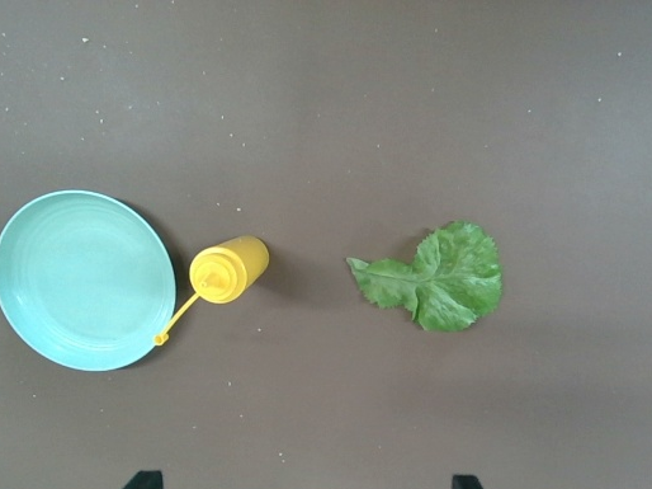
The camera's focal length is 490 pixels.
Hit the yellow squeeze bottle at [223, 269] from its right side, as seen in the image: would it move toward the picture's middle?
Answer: no
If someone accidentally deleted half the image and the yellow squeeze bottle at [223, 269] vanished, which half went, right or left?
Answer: left
